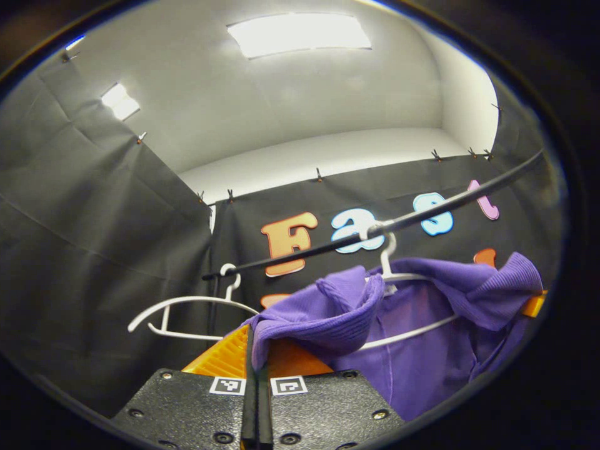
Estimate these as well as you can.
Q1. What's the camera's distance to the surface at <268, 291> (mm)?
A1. 774 millimeters

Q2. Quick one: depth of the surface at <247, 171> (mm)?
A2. 2047 millimeters

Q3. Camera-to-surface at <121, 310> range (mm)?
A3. 359 millimeters

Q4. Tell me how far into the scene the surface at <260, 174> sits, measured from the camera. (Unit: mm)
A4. 1965 millimeters

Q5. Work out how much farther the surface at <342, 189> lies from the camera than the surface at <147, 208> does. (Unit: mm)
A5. 356 millimeters

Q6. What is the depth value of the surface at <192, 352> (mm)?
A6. 549 millimeters

